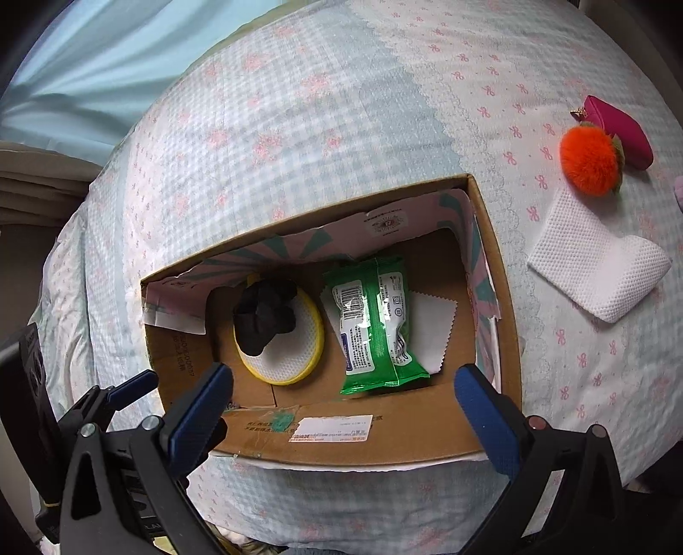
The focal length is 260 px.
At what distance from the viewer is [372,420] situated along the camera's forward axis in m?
0.189

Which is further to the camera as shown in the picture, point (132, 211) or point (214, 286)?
point (132, 211)

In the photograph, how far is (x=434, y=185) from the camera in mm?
136

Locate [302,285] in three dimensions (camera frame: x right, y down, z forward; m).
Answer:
(-0.040, -0.006, 0.262)

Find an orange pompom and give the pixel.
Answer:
(592,159)

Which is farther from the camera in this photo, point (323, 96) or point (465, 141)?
point (323, 96)

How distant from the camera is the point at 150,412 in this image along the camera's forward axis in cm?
38.7

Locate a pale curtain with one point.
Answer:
(86,63)

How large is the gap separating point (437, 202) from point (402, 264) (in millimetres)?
76

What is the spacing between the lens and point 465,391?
3.98 inches

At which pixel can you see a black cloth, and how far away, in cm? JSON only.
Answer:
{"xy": [267, 316], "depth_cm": 22.2}

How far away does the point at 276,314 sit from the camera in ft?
0.742

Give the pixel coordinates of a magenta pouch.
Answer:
[618,128]

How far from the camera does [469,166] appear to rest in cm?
21.4

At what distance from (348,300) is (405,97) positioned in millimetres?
234

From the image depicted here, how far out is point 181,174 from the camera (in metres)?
0.339

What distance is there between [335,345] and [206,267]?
0.469ft

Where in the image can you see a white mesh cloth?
(598, 273)

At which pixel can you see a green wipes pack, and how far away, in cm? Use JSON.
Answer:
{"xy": [376, 324], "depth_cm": 20.5}

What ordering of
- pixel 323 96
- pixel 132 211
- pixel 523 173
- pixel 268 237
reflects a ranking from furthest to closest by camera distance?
pixel 132 211 > pixel 323 96 > pixel 523 173 > pixel 268 237

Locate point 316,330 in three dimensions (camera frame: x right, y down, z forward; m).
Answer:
(-0.025, 0.036, 0.248)

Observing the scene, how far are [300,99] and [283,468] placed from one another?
39.8cm

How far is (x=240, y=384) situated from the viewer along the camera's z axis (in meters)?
0.289
